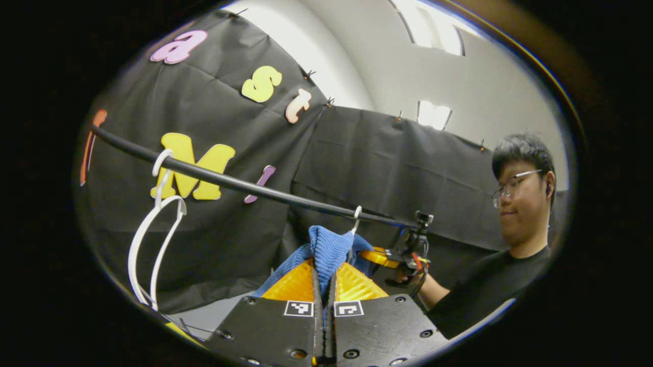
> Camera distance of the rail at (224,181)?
The camera is 7 inches from the rail at (224,181).
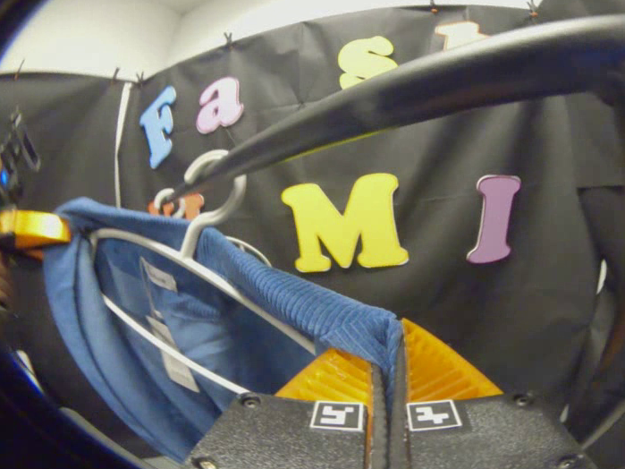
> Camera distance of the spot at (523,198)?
The camera is 25 inches from the spot at (523,198).
